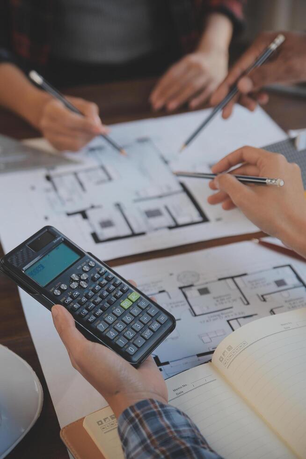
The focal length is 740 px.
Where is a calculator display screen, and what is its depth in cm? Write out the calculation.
Location: (52, 264)
Edge pixels: (31, 278), (73, 250)
Size in pixels = √((73 - 31)² + (278 - 250)²) = 50 px
True size ≈ 4.7 cm
Distance = focal length × true size / size in pixels = 740 × 4.7 / 50 = 69.6 cm
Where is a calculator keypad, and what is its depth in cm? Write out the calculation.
Location: (110, 307)
Edge pixels: (62, 277), (153, 336)
Size in pixels = √((153 - 62)² + (336 - 277)²) = 108 px
True size ≈ 9.9 cm
Distance = focal length × true size / size in pixels = 740 × 9.9 / 108 = 67.8 cm
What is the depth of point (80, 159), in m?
0.927
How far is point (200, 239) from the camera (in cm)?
80.8
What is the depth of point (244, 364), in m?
0.651
